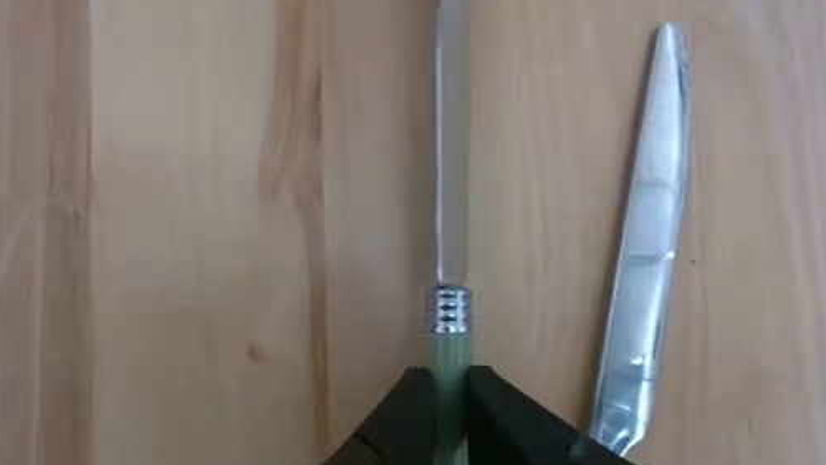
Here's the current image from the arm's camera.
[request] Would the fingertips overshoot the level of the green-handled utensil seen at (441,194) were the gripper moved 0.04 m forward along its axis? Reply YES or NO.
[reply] YES
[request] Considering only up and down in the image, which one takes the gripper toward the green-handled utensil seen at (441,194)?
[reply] up
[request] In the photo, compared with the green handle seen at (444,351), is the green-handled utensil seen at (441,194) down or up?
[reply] up
